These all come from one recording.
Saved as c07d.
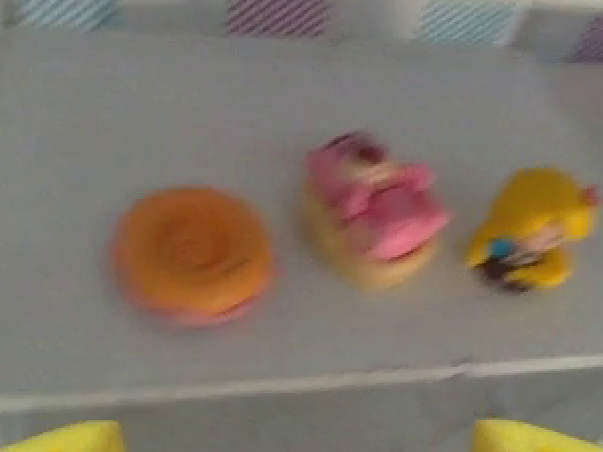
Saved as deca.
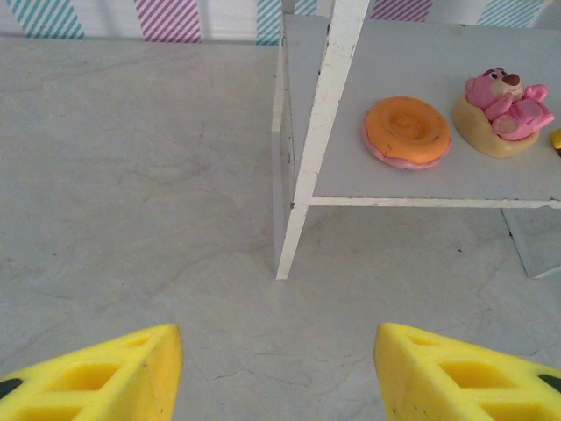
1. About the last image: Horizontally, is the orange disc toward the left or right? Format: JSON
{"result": "right"}
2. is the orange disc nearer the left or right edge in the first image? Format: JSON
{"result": "left"}
